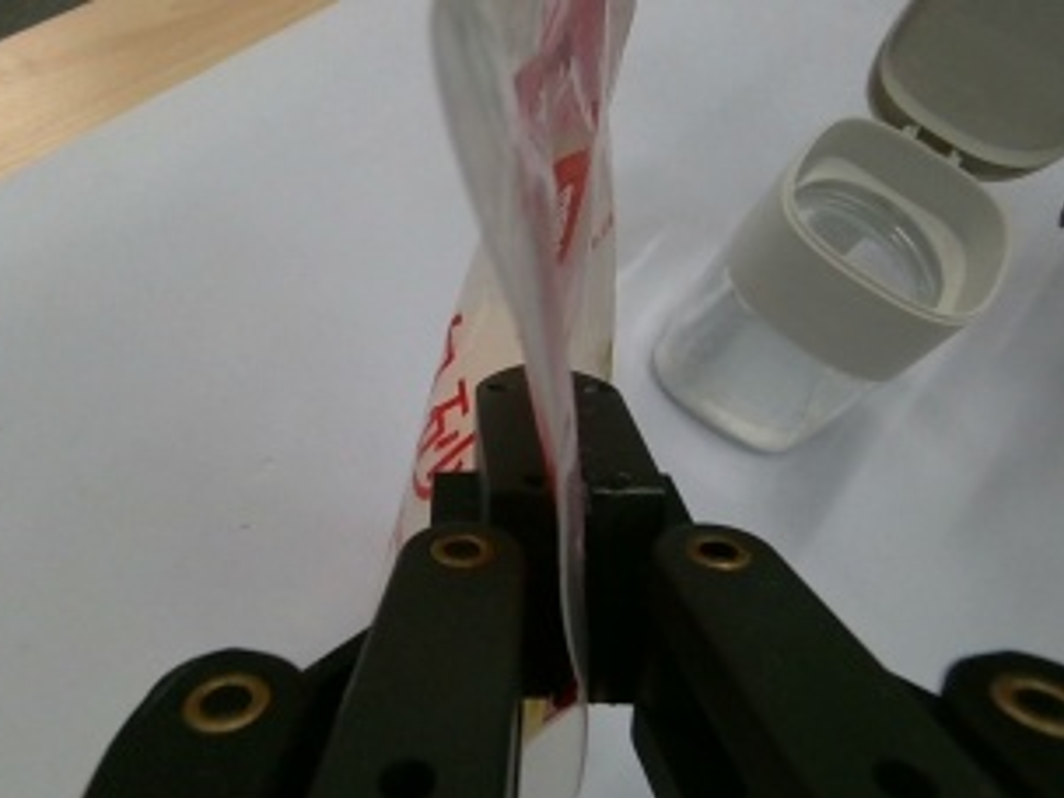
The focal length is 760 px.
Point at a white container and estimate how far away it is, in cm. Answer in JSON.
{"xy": [855, 274], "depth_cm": 22.4}
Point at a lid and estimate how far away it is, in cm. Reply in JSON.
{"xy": [1013, 78], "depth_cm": 24.2}
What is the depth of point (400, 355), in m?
0.301
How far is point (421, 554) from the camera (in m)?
0.076
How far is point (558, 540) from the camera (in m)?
0.085
